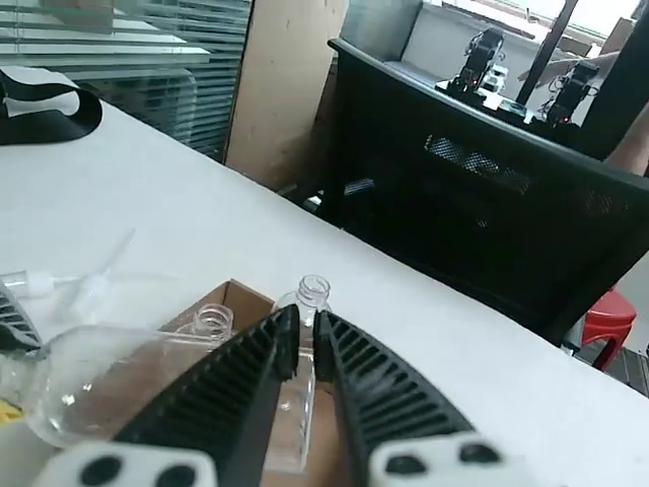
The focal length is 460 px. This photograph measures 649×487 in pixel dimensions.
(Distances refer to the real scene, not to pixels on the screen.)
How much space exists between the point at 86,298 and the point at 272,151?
934mm

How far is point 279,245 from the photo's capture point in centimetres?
49.2

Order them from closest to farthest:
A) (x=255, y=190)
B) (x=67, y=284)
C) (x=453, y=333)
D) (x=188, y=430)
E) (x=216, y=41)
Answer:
(x=188, y=430), (x=67, y=284), (x=453, y=333), (x=255, y=190), (x=216, y=41)

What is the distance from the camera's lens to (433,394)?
9.2cm

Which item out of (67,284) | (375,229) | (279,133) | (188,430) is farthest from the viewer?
(279,133)

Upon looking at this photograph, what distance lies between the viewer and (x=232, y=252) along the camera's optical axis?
459mm

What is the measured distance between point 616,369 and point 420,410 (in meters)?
1.797

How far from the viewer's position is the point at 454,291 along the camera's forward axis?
517 mm

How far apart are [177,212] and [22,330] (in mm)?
335

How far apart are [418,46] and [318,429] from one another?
1846mm

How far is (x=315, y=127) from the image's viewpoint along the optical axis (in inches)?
53.87

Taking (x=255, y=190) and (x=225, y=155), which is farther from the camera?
(x=225, y=155)

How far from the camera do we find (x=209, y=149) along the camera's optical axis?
1151 mm

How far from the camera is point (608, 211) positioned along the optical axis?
511 millimetres

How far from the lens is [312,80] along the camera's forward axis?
126.4 centimetres

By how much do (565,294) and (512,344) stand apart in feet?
0.660

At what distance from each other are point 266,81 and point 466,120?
0.700 m

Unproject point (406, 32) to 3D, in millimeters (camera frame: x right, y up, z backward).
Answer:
(274, 815, -1775)

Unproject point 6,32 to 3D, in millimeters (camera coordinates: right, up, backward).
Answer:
(-521, 335, -718)

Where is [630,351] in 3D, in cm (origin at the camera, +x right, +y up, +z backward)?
(107.4, -39.2, -167.0)

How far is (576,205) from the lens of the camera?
0.526 metres

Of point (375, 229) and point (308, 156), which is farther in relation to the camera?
point (308, 156)

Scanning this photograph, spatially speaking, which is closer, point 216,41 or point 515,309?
point 515,309
